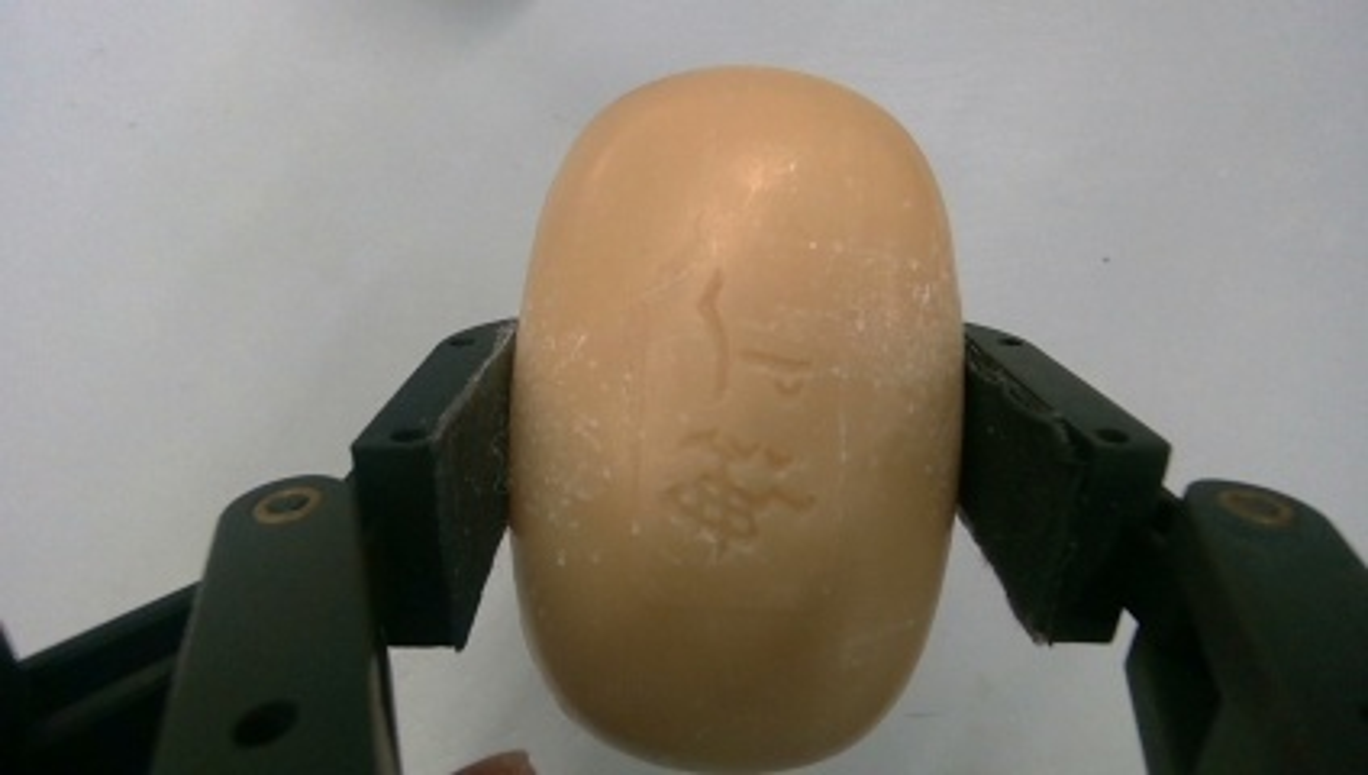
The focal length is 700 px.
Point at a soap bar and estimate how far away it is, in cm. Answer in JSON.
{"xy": [737, 379], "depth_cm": 7.9}
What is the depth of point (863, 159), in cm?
8.8
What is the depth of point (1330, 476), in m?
0.172
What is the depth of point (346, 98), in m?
0.176
